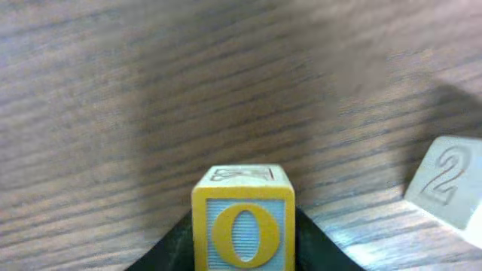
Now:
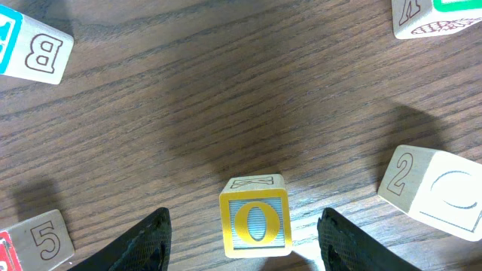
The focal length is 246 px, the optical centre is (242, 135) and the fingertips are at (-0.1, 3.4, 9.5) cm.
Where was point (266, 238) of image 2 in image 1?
[258, 257]
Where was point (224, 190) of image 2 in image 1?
[200, 183]
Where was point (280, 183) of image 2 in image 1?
[283, 179]
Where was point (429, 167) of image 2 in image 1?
out of view
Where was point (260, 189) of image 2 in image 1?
[255, 185]
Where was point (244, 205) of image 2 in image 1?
[230, 207]
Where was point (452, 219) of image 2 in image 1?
out of view
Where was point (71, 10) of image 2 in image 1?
out of view
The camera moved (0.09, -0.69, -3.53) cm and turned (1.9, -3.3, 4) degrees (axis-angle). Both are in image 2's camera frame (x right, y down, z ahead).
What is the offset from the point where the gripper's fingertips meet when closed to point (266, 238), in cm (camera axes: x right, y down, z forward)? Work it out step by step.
Same point in image 1: (258, 257)
Lens distortion: small
With the camera's turn undone = (258, 257) rotated by (-1.9, 3.3, -4) degrees = (282, 266)
Parallax in y = 266 - 238 = 28 px
Pixels from centre = 266 - 135 = 131 px
Depth = (focal length * move down - pixels from centre * move ahead) / parallax = (246 * (-0.69) - 131 * (-3.53)) / 28 = (-169.74 - (-462.43)) / 28 = 292.69 / 28 = 10.5 cm
Right of the camera = (x - centre x) * depth / focal length = (266 - 242) * 10.5 / 246 = 1.0 cm
Down from the camera = (y - centre y) * depth / focal length = (238 - 135) * 10.5 / 246 = 4.4 cm
From the fingertips = (right, down, depth) - fingertips = (1.0, 4.4, 10.5) - (-0.1, 3.4, 9.5) = (1.1, 1.0, 1.0) cm
Would the fingertips close on that exact spot? maybe
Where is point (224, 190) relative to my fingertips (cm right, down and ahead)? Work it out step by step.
Same point in image 1: (200, 183)
Lens distortion: small
With the camera's turn undone = (200, 183) rotated by (-1.9, 3.3, -4) degrees = (218, 193)
Parallax in x = 218 - 224 = -6 px, too small to triangulate
Depth ~ 11.0 cm
Right of the camera = (x - centre x) * depth / focal length = (224 - 242) * 11.0 / 246 = -0.8 cm
Down from the camera = (y - centre y) * depth / focal length = (190 - 135) * 11.0 / 246 = 2.5 cm
From the fingertips = (right, down, depth) - fingertips = (-0.8, 2.5, 11.0) - (-0.1, 3.4, 9.5) = (-0.7, -0.9, 1.5) cm
Would the fingertips close on that exact spot? no
